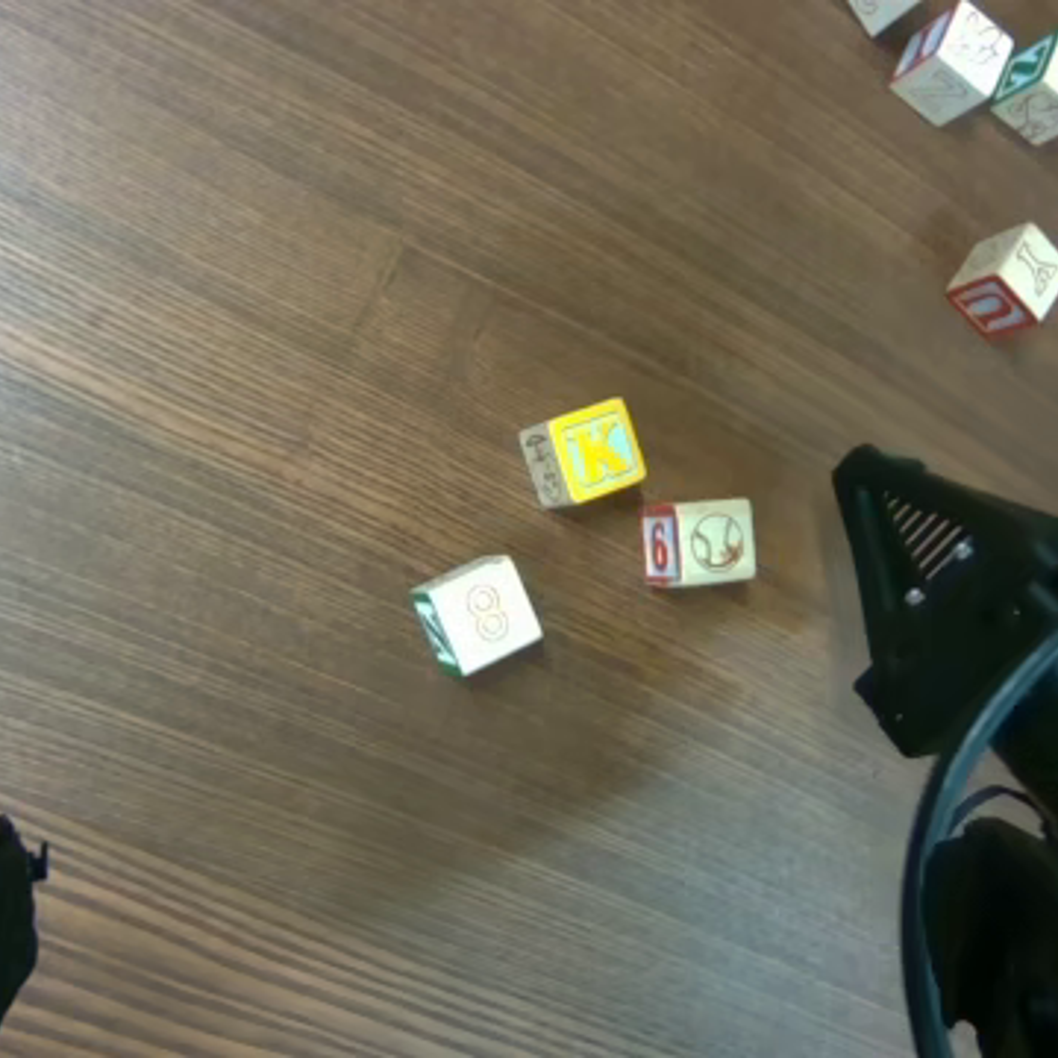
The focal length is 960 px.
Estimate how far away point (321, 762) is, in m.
0.320
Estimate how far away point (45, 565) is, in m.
0.296
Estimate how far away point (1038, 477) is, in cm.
41.9
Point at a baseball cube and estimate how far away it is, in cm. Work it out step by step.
Location: (695, 533)
Edges: (643, 548), (755, 539)
Span in the image = √((755 - 643)² + (548 - 539)²) = 112 px
True span ≈ 3.9 cm
Depth = focal length × true span / span in the image = 960 × 3.9 / 112 = 33.4 cm
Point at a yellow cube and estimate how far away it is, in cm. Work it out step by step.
Location: (586, 459)
Edges: (532, 472), (635, 437)
Span in the image = √((635 - 532)² + (472 - 437)²) = 109 px
True span ≈ 3.7 cm
Depth = focal length × true span / span in the image = 960 × 3.7 / 109 = 32.6 cm
